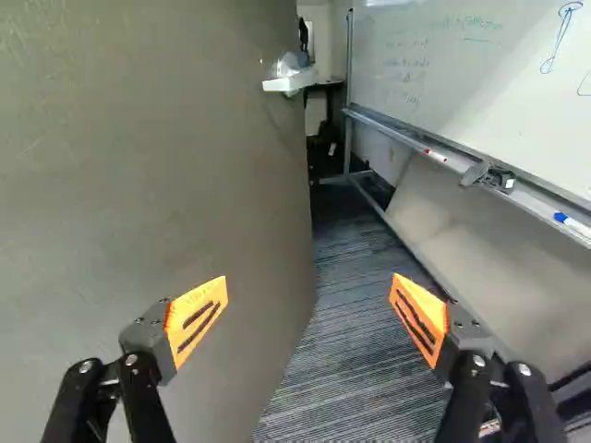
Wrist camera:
Is the lever handle @ column 287, row 81 further back in the scene than the whiteboard @ column 461, row 64?
no

How far into the scene is the point at column 446, row 126, counting from the camera in millimeters? Leave out the unit.
868

What's the distance from my viewpoint to the point at column 192, row 16 in millimeters? Leave out the unit.
246

the depth at the marker tray @ column 443, row 157 in millimeters? Leave out the unit.
852

Check whether the distance from the camera to the point at column 360, row 63 exceeds 3300 mm.
no

Given the point at column 204, row 118 and the point at column 92, row 120, return the one farther from the camera.
point at column 204, row 118

Compute the depth of the point at column 391, row 345 in camera coordinates. Use millimeters. Leave out the unit.
965

Find the distance between the point at column 339, row 182 and the camera. Use millimeters. Leave out the unit.
2173

